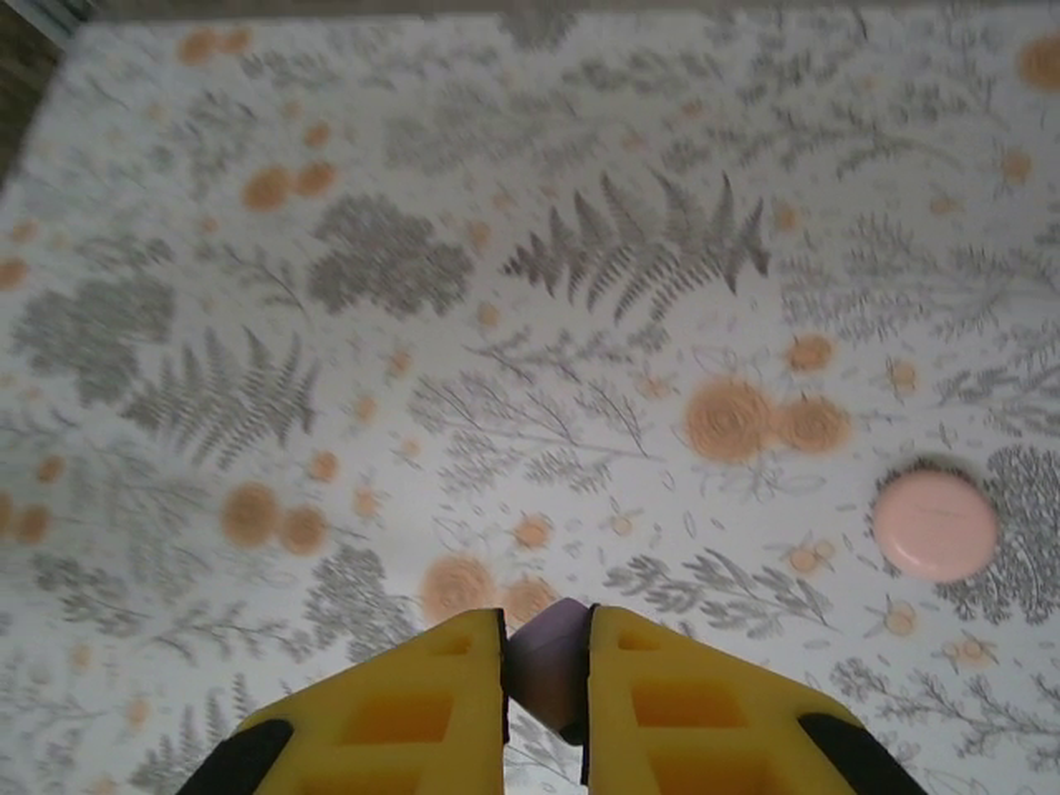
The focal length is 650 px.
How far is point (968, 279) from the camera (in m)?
0.33
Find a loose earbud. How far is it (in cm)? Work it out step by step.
Position in the image: (545, 660)
Endpoints: (543, 722), (551, 605)
Apparent span = sqrt((551 - 543)**2 + (722 - 605)**2) = 117 px
True span ~ 1.6 cm
Depth = focal length * true span / apparent span = 650 * 1.6 / 117 = 8.9 cm
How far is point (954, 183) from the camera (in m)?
0.34
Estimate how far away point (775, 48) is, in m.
0.40
